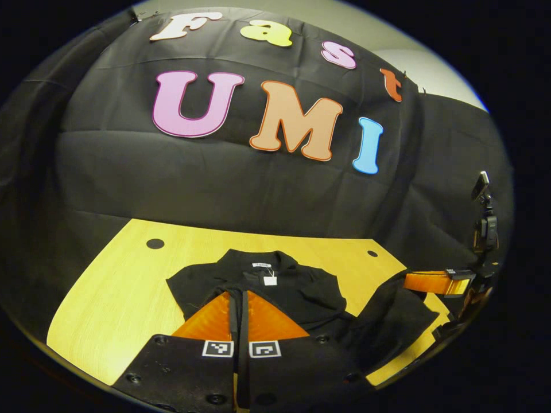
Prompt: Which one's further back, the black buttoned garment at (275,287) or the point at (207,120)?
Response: point at (207,120)

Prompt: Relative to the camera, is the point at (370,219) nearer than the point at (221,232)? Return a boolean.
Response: False

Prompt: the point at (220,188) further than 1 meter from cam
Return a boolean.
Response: False

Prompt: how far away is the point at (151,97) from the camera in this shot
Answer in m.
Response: 0.412

